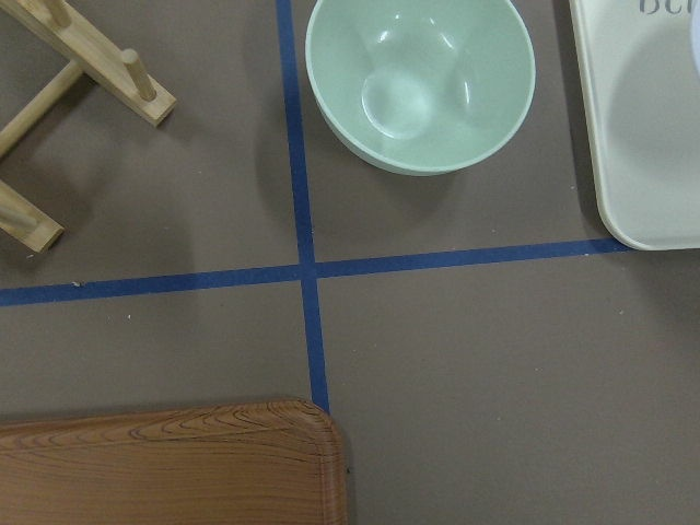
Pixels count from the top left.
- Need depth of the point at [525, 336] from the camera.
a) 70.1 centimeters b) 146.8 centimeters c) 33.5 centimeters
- c
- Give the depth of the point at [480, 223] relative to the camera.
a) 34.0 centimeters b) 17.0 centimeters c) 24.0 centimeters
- a
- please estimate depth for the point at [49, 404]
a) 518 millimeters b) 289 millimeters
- b
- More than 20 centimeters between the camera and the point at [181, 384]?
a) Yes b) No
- a
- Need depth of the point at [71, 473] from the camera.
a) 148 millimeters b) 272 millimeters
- b
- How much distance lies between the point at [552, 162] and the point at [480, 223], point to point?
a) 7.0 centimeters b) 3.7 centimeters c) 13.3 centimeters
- a
